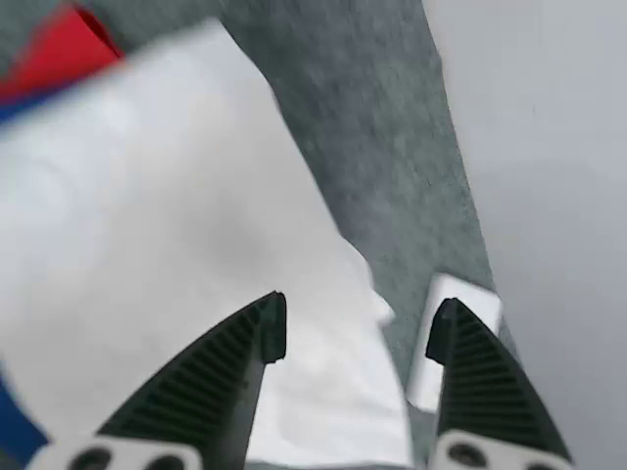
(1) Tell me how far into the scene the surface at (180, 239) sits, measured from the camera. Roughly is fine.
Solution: Maybe 28 centimeters.
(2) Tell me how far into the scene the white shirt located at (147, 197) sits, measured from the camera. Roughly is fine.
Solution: Maybe 27 centimeters.
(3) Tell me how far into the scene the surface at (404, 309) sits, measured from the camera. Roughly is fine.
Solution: Maybe 37 centimeters.
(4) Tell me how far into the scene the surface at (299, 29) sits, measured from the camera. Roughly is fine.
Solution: Maybe 32 centimeters.
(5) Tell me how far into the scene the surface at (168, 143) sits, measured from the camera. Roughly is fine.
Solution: Maybe 27 centimeters.
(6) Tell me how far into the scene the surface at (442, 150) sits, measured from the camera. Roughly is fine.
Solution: Maybe 38 centimeters.
